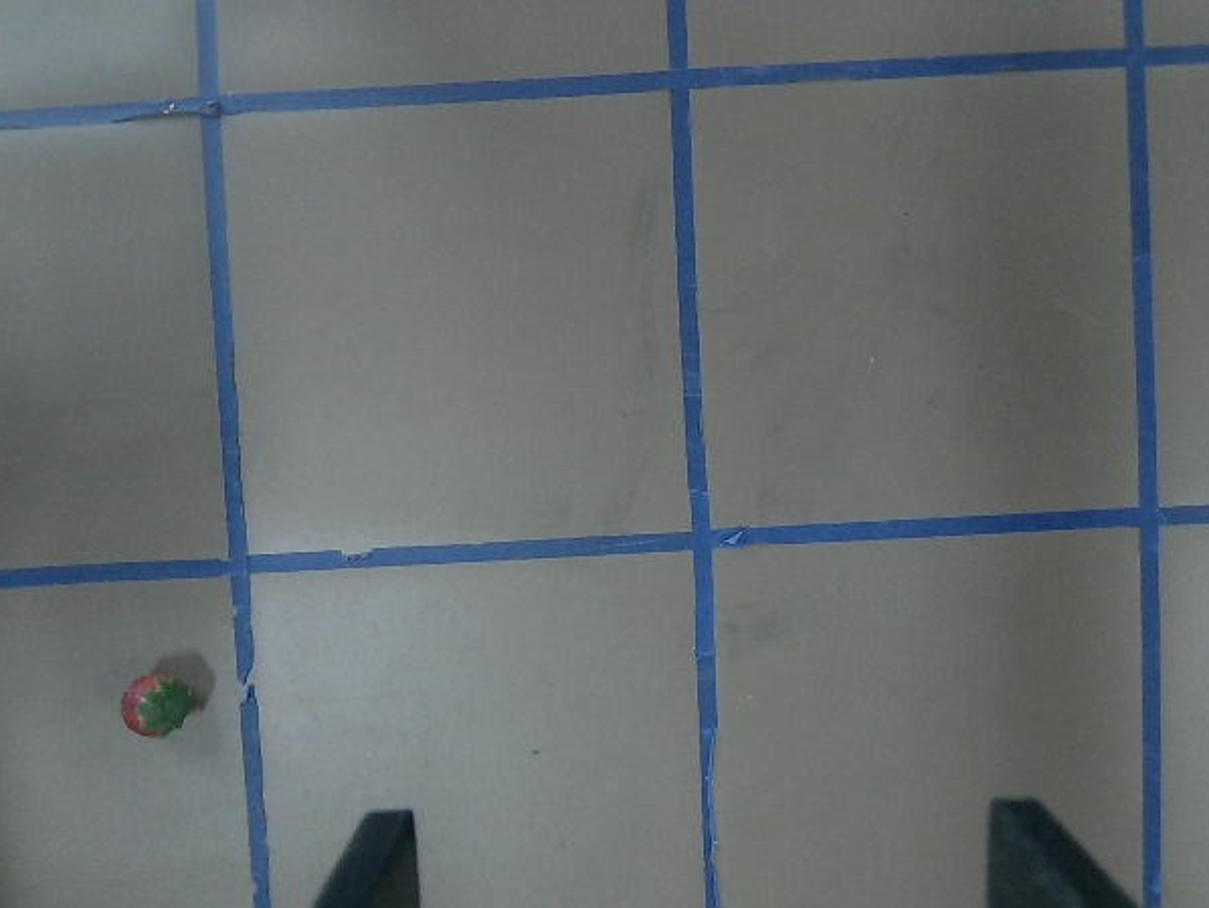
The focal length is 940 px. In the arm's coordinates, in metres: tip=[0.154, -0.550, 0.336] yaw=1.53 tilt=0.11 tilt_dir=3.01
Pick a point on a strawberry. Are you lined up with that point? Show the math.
Strawberry: pixel (158, 702)
Spot straight below the gripper: (650, 604)
Error right in the picture ≈ -0.248 m
Error up in the picture ≈ -0.041 m
Picture right, in the arm's axes = (cos(yaw), sin(yaw)) = (cos(1.53), sin(1.53)) = (0.041, 0.999)
Picture up, in the arm's axes = (-sin(yaw), cos(yaw)) = (-0.999, 0.041)
Move = error right * picture right + error up * picture up = -0.248 * (0.041, 0.999) + (-0.041) * (-0.999, 0.041) = (0.031, -0.249) m
Goal = tip + move = (0.154, -0.550) + (0.031, -0.249) = (0.185, -0.799) m
Distance to move = sqrt(0.031^2 + (-0.249)^2) = 0.251 m
Lined up (within 0.02 m)? 0.251 >= 0.02, so no
